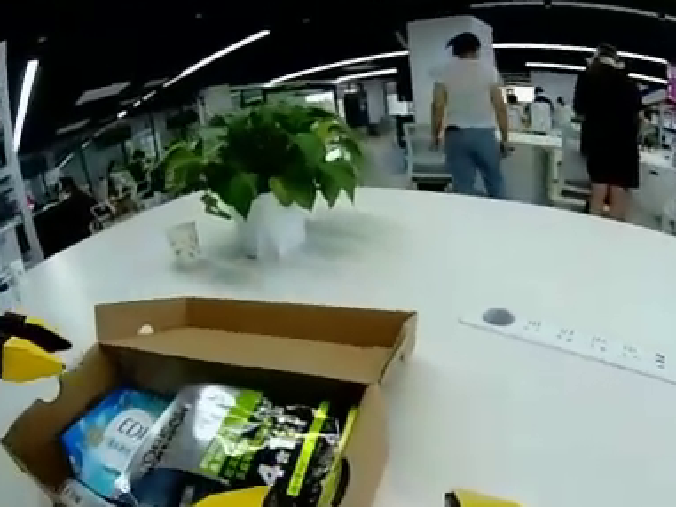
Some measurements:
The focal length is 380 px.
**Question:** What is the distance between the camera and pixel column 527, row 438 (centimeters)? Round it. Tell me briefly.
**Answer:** About 25 cm.

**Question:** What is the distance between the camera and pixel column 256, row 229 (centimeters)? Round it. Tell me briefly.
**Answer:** About 69 cm.

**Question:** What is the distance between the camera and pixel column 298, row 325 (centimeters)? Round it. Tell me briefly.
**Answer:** About 41 cm.

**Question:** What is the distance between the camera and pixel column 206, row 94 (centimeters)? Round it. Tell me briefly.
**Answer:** About 567 cm.

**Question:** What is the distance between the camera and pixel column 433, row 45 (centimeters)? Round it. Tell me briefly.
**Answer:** About 497 cm.

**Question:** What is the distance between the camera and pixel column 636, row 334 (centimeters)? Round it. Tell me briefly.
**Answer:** About 35 cm.

